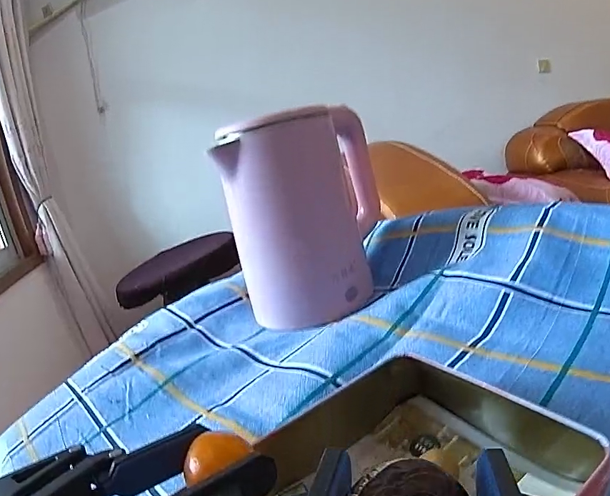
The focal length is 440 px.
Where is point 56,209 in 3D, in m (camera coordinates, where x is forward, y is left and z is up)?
(1.919, 1.232, 0.256)

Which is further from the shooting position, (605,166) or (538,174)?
(538,174)

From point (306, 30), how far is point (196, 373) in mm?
2182

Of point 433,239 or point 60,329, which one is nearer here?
point 433,239

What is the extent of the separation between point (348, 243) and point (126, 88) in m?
2.147

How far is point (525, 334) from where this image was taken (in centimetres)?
30.7

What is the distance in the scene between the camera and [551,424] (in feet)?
0.544

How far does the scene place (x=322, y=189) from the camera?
0.427m

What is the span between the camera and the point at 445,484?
9.0 cm

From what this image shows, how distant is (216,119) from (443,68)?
1.248m

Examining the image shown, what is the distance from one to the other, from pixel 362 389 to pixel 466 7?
2.614m

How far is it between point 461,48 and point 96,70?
1999 mm

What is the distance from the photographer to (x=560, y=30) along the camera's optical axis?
2.249m

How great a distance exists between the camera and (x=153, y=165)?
2.218 meters

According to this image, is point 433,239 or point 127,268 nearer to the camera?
point 433,239

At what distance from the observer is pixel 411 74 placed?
89.22 inches

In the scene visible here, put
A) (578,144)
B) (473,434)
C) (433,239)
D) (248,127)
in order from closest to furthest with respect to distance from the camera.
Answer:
1. (473,434)
2. (248,127)
3. (433,239)
4. (578,144)

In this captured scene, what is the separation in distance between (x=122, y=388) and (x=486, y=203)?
1.000 metres

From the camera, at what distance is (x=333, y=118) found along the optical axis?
1.541 feet

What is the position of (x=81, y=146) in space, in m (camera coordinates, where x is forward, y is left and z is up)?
(2.136, 1.228, 0.599)

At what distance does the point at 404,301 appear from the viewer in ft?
1.304

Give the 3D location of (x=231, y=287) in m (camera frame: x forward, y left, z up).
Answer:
(0.557, 0.094, -0.048)

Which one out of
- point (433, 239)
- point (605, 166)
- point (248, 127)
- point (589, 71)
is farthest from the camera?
point (589, 71)
